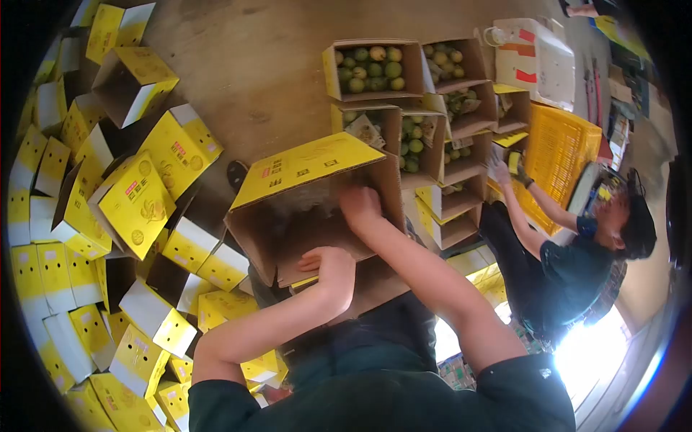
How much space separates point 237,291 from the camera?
935mm

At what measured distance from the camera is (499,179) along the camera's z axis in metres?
0.765

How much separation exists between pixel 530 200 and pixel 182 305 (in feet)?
5.741

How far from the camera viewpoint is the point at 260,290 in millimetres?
520

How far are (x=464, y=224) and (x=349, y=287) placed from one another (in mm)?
1028

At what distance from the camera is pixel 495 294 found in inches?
55.39

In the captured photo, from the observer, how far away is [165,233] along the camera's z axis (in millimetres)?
722

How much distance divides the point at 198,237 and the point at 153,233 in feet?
0.633

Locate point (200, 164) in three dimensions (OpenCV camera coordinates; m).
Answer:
(-0.511, -0.166, 0.631)

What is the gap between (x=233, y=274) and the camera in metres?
0.829

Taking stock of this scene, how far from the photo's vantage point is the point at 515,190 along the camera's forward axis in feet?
3.195

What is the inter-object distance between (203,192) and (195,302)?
479 millimetres

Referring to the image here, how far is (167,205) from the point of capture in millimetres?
622

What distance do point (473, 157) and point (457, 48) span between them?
51.5cm

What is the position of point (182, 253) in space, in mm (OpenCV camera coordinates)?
(-673, 168, 703)

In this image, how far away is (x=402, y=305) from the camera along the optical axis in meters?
0.517

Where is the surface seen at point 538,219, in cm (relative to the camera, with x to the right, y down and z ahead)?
(101.5, 4.0, 84.5)

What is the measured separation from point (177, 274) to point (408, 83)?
1.264 metres
